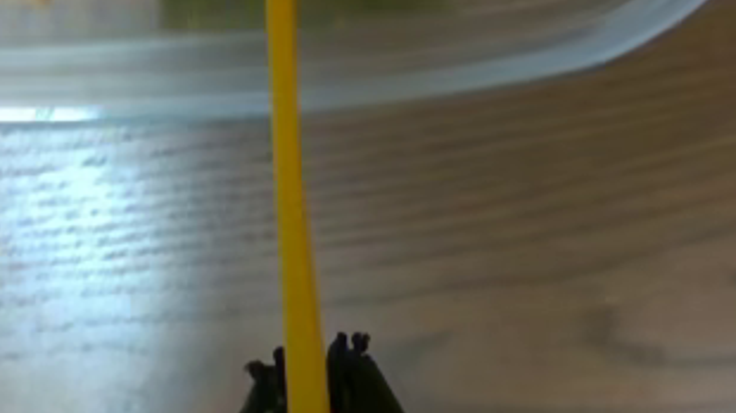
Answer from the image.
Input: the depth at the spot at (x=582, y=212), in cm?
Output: 24.2 cm.
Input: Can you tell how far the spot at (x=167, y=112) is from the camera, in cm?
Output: 11.7 cm.
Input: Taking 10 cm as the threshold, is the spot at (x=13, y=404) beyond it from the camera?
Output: Yes.
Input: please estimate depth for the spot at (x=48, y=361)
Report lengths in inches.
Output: 8.9 in.
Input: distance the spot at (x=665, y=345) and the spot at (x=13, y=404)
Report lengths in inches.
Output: 8.6 in.
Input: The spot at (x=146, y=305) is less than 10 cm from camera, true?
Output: No.
